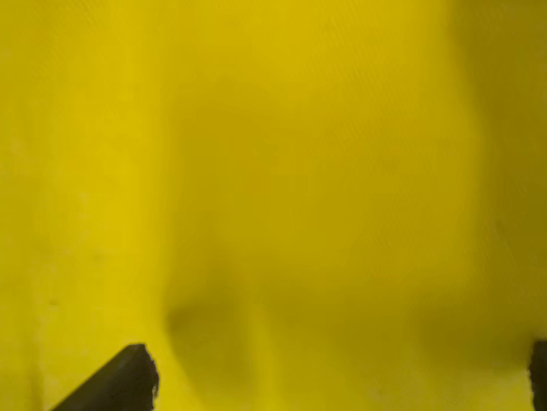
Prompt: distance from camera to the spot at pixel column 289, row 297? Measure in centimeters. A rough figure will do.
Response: 10 centimeters.

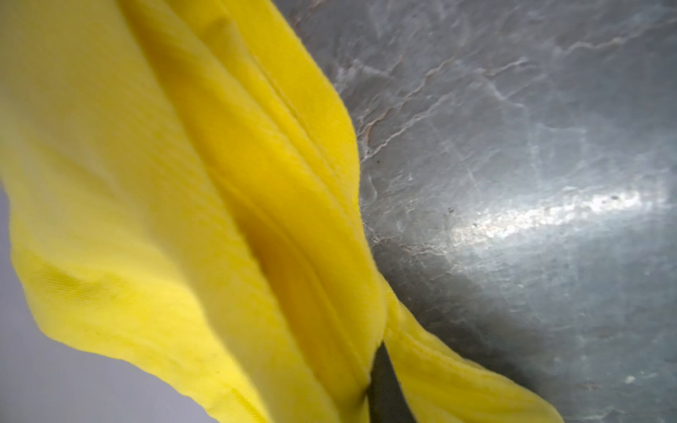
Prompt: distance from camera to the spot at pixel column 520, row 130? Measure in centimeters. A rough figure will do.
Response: 9 centimeters.

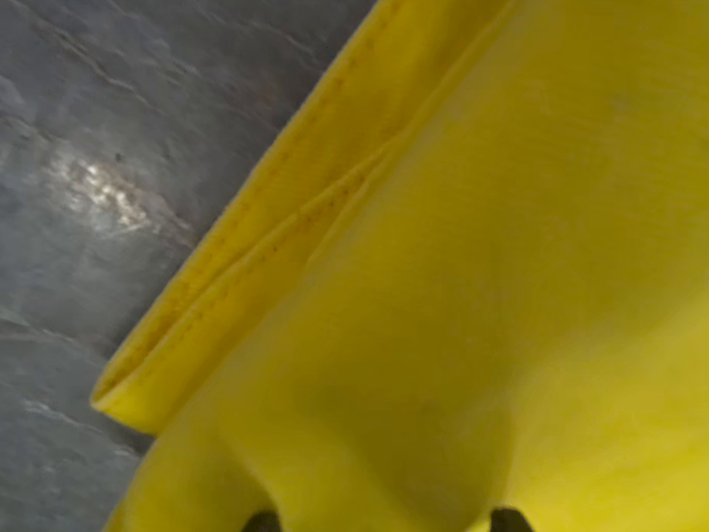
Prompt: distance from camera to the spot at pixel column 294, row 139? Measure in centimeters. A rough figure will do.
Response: 10 centimeters.

